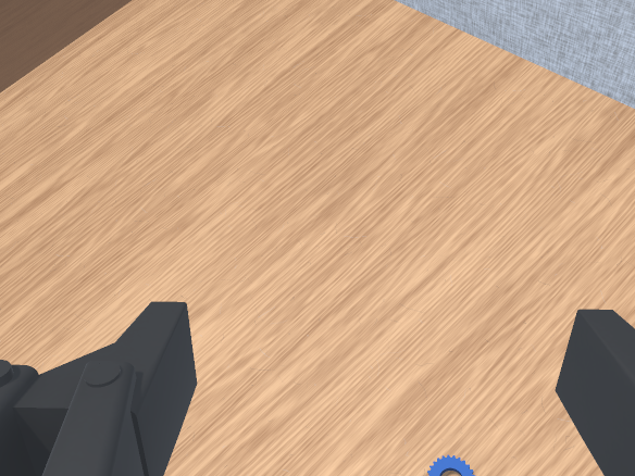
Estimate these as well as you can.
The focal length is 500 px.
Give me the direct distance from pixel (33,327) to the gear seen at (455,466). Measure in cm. Roughly 33.6 centimeters.
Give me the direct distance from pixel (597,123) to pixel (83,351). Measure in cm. Roughly 42.5 centimeters.
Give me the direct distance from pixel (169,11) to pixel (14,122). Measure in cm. Roughly 21.5 centimeters.
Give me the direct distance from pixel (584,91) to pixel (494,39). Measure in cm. Roughly 40.9 centimeters.
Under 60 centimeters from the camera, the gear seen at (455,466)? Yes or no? Yes.
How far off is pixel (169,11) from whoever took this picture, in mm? Roughly 589 millimeters.
